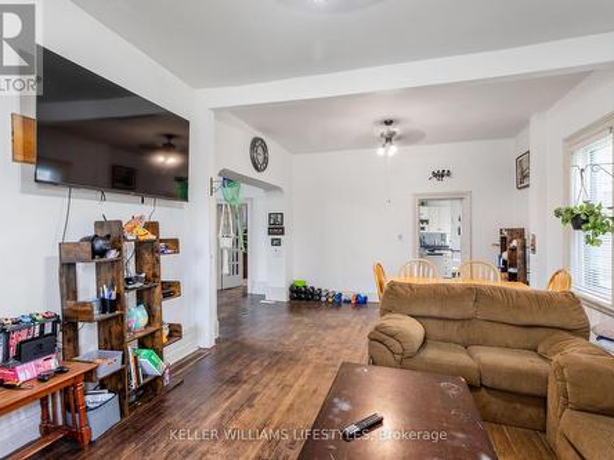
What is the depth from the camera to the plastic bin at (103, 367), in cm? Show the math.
Opposite edges: (74, 358), (123, 352)
Physical span parallel to the image plane ≈ 33.0 cm
Span in the image = √((123 − 74)² + (358 − 352)²) = 49 px
Focal length ≈ 330 px
Distance from the camera = focal length × physical span ÷ span in the image = 330 × 33.0 ÷ 49 = 222.2 cm
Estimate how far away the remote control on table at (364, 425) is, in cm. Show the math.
Opposite edges: (341, 437), (383, 416)
Physical span parallel to the image plane ≈ 19.3 cm
Span in the image = √((383 − 341)² + (437 − 416)²) = 47 px
Distance from the camera = focal length × physical span ÷ span in the image = 330 × 19.3 ÷ 47 = 135.5 cm
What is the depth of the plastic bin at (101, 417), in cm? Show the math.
Opposite edges: (97, 394), (97, 439)
Physical span parallel to the image plane ≈ 28.6 cm
Span in the image = 439 − 394 = 45 px
Distance from the camera = focal length × physical span ÷ span in the image = 330 × 28.6 ÷ 45 = 209.7 cm
